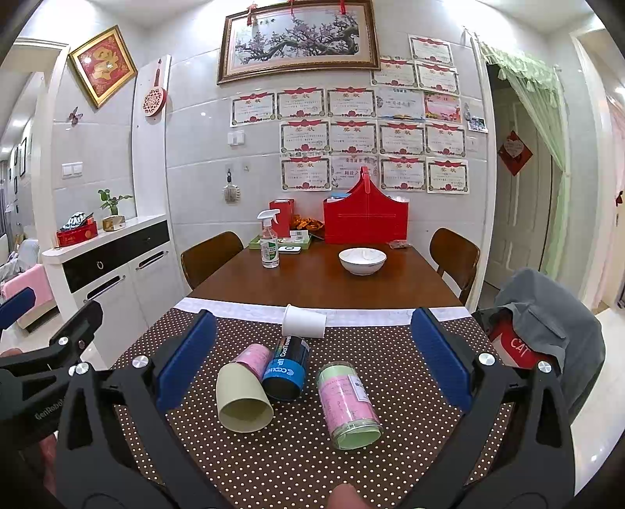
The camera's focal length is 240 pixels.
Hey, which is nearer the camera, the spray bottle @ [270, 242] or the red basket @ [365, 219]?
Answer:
The spray bottle
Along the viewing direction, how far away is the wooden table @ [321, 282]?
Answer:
77.6cm
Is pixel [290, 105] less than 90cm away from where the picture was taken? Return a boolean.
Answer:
False
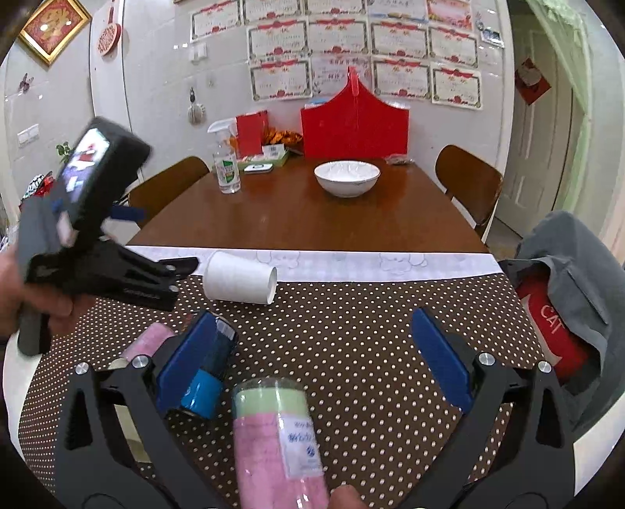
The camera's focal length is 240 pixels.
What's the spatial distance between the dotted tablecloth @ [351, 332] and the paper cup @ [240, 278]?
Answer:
15.6cm
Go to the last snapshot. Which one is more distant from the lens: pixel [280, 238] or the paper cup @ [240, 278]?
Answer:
Pixel [280, 238]
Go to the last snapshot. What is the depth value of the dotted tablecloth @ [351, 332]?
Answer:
27.4cm
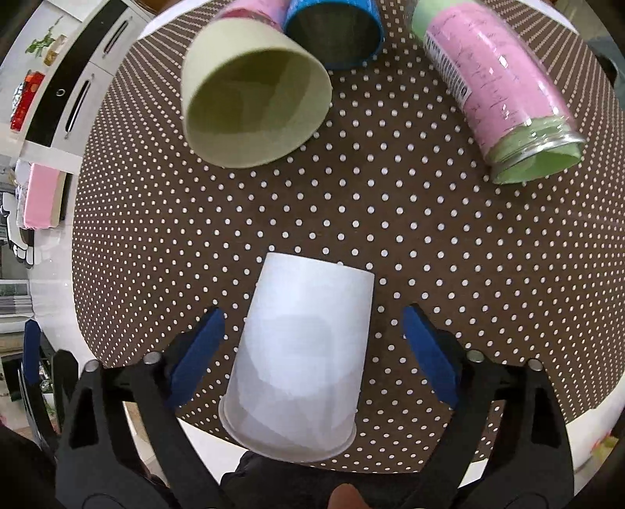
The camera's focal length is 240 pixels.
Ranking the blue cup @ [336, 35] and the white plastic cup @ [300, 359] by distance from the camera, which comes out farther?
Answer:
The blue cup
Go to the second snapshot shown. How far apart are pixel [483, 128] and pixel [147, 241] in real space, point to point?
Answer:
143.9cm
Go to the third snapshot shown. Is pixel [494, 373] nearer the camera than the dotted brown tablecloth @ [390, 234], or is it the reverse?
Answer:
Pixel [494, 373]
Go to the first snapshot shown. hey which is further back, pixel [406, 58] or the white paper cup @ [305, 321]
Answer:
Pixel [406, 58]
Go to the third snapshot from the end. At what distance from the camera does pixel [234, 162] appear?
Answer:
132.3cm
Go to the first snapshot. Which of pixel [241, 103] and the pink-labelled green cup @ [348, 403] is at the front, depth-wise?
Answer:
The pink-labelled green cup @ [348, 403]
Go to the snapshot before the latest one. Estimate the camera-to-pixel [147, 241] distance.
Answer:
48.2cm
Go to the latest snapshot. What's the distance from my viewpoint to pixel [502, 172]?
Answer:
9.6cm
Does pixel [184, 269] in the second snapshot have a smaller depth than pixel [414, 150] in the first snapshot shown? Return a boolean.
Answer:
True
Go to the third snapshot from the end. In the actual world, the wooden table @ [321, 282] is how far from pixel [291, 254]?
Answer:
30.1cm
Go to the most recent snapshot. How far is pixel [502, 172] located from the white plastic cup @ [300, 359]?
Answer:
13.5cm
